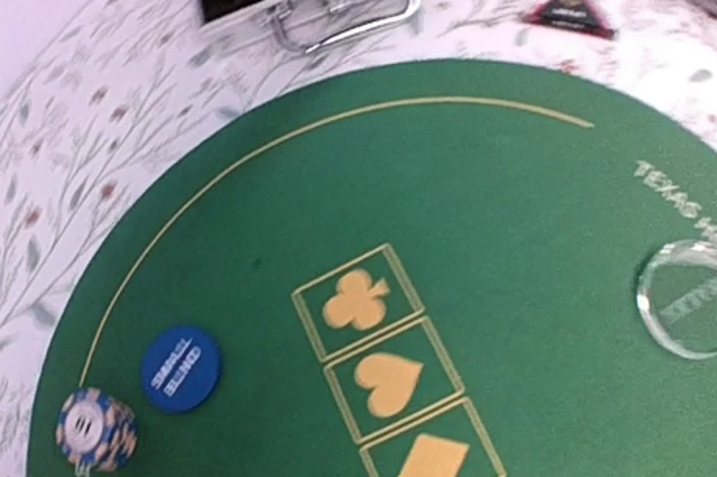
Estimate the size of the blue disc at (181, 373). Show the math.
True size ≈ 4.8 cm
Endpoints: (181, 326), (181, 412)
Size in the image = 412 - 326 = 86 px
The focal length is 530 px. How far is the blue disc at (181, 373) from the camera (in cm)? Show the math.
Distance from the camera = focal length · true size / size in the image = 530 · 4.8 / 86 = 29.6 cm
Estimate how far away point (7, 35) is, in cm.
43.0
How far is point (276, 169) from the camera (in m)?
0.32
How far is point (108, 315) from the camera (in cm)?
31.5
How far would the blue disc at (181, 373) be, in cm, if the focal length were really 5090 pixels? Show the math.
Distance from the camera = focal length · true size / size in the image = 5090 · 4.8 / 86 = 284.1 cm
